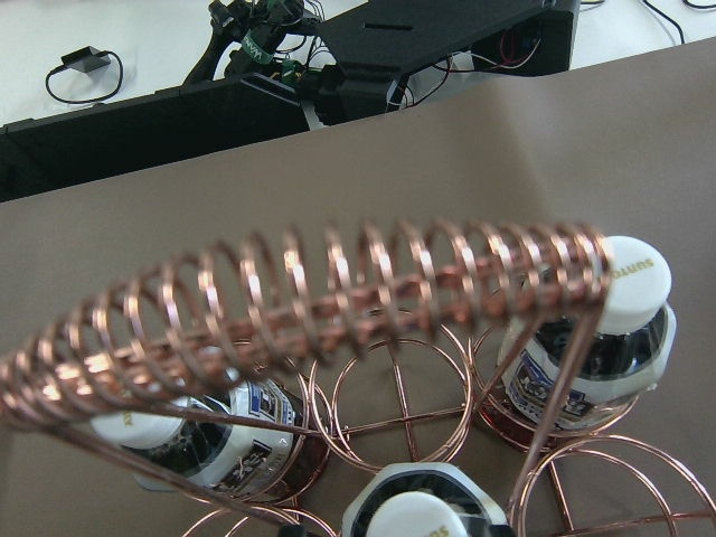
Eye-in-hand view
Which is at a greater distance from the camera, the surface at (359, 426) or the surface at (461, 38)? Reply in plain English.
That's the surface at (461, 38).
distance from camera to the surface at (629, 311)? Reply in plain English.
Its depth is about 17.2 centimetres.
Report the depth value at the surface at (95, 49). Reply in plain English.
Depth: 75.0 centimetres.
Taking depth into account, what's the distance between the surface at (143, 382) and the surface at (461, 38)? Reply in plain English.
I get 49.2 centimetres.
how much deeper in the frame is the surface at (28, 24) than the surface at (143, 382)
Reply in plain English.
Approximately 77.4 centimetres.
